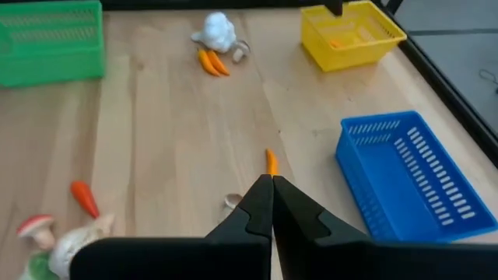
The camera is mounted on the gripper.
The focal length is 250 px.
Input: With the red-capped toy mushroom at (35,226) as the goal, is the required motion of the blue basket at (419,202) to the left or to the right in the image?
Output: left
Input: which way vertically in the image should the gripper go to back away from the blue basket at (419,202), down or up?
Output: up
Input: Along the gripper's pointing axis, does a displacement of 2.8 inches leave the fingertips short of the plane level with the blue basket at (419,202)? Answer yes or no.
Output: Yes.
